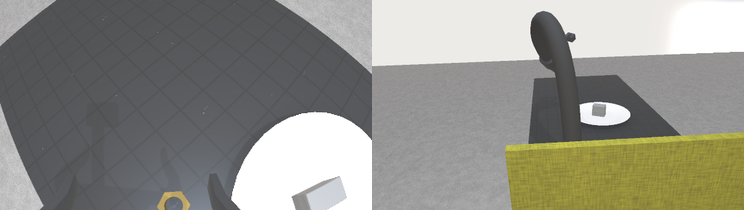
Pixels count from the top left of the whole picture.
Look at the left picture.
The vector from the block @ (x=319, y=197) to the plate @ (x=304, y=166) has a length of 59 millimetres.
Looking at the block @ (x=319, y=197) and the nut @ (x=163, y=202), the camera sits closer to the block.
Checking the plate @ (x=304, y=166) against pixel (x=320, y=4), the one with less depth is the plate @ (x=304, y=166).
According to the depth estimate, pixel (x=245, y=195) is 244 millimetres from the camera.
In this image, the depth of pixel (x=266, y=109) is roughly 300 millimetres.
